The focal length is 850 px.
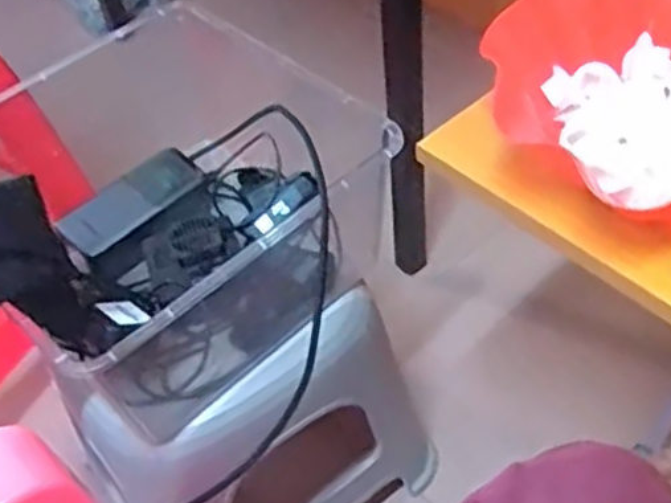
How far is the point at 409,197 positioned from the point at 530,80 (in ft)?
1.791

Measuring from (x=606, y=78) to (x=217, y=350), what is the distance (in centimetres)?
37.2

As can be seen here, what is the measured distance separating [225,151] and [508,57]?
0.380 m

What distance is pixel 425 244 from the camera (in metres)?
1.151

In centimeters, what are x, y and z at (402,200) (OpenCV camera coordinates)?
(8.6, -6.5, 107.7)

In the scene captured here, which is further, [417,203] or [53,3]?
[53,3]

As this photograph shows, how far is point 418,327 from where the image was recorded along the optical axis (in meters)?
1.106

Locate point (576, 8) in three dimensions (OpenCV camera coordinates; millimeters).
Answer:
(157, -159, 545)

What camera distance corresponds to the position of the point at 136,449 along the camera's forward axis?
670 millimetres

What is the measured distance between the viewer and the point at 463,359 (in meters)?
1.060

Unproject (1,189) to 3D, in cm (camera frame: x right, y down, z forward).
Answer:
(-22.1, -4.1, 58.6)

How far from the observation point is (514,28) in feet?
1.727

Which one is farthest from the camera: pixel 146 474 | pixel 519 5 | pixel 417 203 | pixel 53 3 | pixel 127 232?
pixel 53 3

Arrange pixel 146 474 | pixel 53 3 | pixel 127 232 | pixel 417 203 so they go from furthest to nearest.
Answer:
pixel 53 3 > pixel 417 203 > pixel 127 232 > pixel 146 474

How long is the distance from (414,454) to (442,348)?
230 millimetres

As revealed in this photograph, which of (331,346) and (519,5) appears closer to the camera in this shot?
(519,5)

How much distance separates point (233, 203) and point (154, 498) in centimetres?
27.4

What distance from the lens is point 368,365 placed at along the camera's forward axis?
770 mm

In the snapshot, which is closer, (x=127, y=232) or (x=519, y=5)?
(x=519, y=5)

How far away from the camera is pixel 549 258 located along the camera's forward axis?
45.40 inches

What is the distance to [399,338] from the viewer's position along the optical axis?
1081 mm

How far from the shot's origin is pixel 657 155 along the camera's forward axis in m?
0.481

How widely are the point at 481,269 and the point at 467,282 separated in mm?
27
